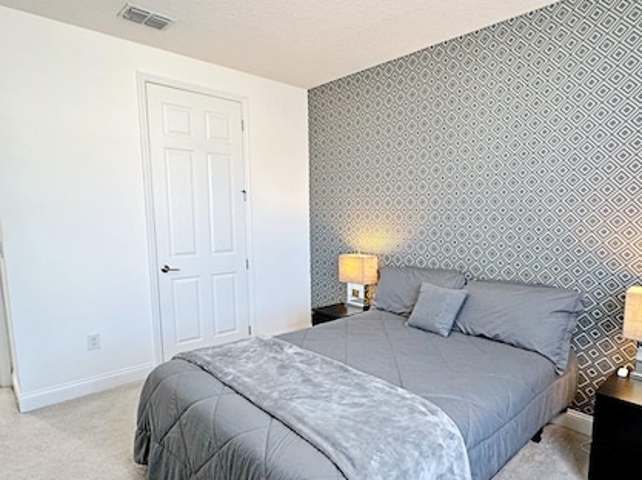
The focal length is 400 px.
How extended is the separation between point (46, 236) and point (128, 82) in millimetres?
1265

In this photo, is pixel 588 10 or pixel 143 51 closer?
pixel 588 10

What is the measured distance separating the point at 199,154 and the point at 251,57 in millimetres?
914

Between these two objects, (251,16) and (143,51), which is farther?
(143,51)

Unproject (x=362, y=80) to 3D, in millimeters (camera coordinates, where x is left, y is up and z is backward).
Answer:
(-406, 1408, -3679)

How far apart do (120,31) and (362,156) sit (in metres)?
1.98

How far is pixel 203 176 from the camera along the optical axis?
374 cm

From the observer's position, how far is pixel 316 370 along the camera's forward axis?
1.90 meters

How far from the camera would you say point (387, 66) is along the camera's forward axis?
3.44m

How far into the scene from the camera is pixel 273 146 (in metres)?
4.14

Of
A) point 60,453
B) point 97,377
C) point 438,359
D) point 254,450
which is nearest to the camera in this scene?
point 254,450

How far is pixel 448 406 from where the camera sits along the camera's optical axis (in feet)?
5.07

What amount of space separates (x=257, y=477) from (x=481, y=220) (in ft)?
7.21

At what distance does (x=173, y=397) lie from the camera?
1900 millimetres

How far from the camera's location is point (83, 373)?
3.24 metres

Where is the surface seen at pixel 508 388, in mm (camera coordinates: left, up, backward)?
(-883, -696, -1741)

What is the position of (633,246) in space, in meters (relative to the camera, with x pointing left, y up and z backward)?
(-1.76, -0.04, -2.03)

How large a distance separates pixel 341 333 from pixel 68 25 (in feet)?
9.09

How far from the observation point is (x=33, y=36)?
9.89 ft

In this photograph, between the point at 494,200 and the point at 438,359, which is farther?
the point at 494,200

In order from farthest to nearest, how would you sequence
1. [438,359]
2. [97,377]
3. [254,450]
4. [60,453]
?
[97,377], [60,453], [438,359], [254,450]

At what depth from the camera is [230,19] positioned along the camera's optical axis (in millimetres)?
2837

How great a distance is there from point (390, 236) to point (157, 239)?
1912 mm
